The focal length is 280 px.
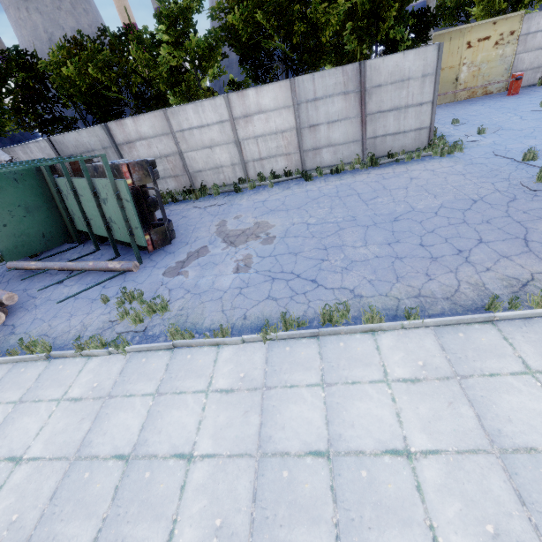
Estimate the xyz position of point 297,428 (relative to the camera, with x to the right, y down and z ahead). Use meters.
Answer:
(0.39, 2.30, 4.17)

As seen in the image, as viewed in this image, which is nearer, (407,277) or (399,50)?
(407,277)

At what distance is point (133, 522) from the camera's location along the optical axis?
3.68m

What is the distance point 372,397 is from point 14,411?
6623mm

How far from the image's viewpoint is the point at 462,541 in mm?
2960

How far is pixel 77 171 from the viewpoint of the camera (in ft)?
32.7

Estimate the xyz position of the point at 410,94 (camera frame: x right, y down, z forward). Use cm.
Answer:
(555, -708, 1115)

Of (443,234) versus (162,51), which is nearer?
(443,234)

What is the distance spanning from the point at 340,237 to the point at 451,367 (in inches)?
177

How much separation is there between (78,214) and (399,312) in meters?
11.3

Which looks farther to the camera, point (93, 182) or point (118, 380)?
point (93, 182)

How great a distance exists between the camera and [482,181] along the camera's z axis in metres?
8.99

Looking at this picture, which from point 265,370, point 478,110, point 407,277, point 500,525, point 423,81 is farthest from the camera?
point 478,110

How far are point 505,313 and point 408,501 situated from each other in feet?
11.3

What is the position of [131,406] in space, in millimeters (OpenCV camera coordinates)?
(-2476, 2394, 5048)

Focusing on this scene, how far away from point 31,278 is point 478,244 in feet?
45.3

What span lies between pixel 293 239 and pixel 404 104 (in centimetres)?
806

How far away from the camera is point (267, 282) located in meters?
7.10

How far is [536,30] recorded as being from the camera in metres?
16.0

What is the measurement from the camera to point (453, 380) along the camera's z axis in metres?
4.26

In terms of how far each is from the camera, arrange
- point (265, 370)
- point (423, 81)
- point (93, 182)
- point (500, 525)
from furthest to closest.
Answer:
point (423, 81), point (93, 182), point (265, 370), point (500, 525)

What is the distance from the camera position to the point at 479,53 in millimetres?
16793

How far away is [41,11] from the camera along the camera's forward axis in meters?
68.1
